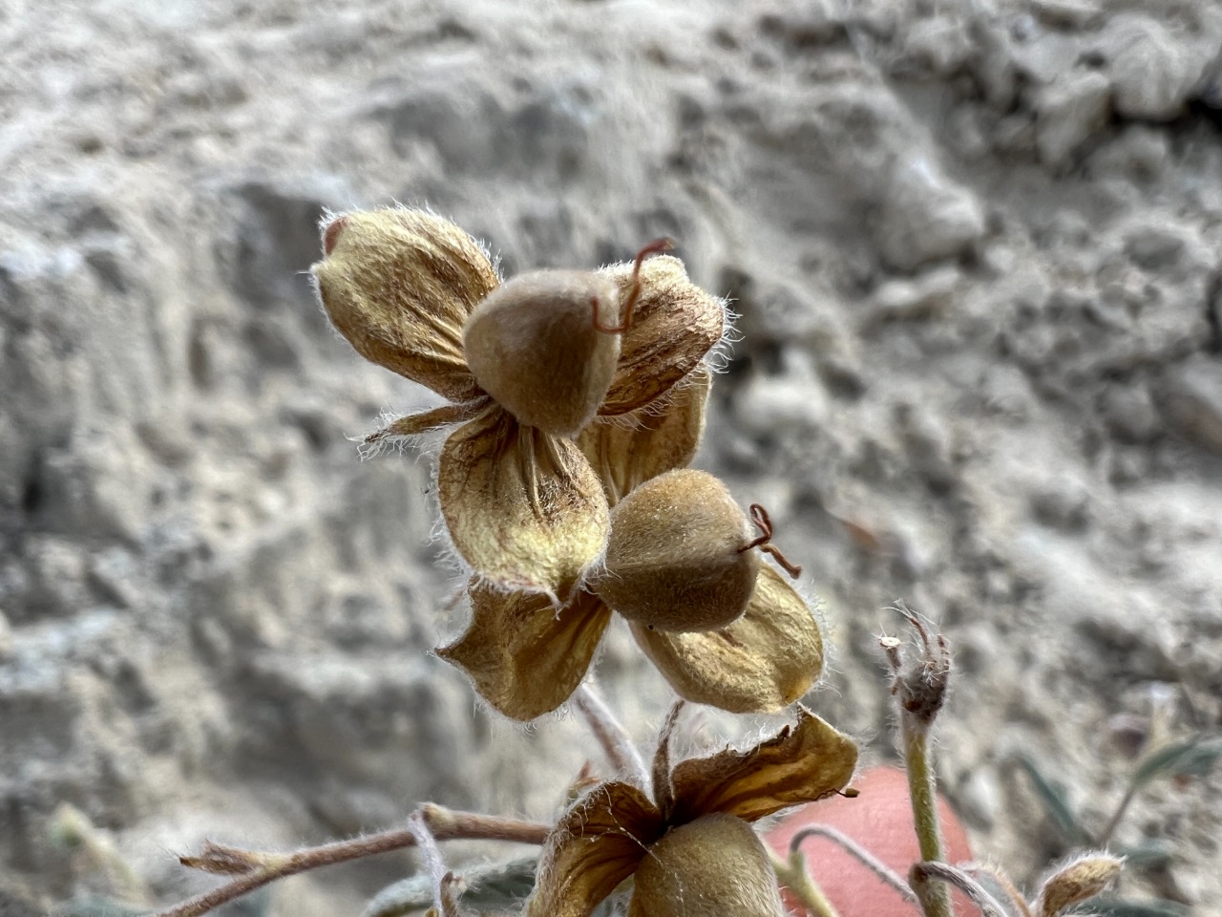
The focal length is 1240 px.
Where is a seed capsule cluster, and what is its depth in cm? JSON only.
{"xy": [573, 465], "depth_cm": 6.4}
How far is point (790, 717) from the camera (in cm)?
6.4
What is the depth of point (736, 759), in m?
0.066
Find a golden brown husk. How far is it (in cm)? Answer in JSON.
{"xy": [405, 293], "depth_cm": 6.4}
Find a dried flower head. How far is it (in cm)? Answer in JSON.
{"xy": [515, 376], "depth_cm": 5.9}
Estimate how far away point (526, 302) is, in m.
0.058
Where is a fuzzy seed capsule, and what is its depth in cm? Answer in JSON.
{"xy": [546, 348], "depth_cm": 5.8}
